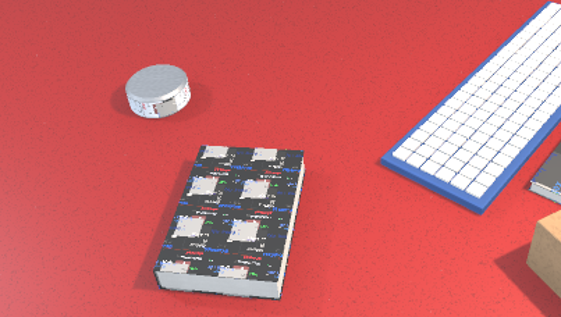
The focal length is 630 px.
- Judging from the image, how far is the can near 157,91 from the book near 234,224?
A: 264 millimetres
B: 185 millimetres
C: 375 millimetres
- A
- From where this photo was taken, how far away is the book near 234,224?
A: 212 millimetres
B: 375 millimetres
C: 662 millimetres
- C
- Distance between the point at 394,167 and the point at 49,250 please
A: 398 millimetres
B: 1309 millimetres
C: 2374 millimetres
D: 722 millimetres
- A
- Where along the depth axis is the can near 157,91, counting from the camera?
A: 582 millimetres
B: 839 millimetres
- B
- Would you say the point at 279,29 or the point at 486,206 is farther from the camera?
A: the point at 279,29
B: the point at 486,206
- A
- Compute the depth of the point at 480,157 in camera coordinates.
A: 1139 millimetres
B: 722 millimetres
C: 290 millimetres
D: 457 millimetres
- B
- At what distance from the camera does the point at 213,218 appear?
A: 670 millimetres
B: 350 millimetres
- A
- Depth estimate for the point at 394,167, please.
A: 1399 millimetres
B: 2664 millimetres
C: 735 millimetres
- C
